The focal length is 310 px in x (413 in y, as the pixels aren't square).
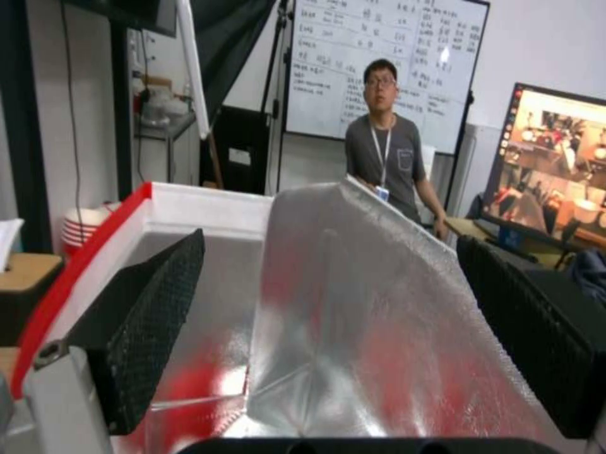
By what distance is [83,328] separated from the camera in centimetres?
7.4

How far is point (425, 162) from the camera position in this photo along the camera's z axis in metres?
1.857

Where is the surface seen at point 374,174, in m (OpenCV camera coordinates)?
(0.401, -0.223, 1.709)

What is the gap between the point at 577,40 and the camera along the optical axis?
226.1cm

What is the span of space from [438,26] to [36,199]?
7.749ft

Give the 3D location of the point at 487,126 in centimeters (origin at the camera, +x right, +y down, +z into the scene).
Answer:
(145.4, -59.8, 238.8)

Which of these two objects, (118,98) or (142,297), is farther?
(118,98)

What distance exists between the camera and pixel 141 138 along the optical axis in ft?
4.689

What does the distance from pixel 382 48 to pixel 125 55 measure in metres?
1.718

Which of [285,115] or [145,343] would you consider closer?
[145,343]

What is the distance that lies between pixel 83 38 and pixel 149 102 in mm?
729

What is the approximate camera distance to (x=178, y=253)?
0.101m

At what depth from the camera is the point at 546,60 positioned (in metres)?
2.286

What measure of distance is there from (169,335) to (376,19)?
2365mm

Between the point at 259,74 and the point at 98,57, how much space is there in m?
1.428

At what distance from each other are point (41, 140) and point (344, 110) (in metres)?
1.895

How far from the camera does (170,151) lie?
62.10 inches

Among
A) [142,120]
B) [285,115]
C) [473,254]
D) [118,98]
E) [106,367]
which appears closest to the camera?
[106,367]

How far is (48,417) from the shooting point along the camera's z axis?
61 mm

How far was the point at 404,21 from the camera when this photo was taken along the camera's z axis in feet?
6.960

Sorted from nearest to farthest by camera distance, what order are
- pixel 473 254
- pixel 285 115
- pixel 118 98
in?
pixel 473 254 < pixel 118 98 < pixel 285 115

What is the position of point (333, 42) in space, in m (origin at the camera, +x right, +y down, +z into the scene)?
(0.216, -0.971, 2.132)
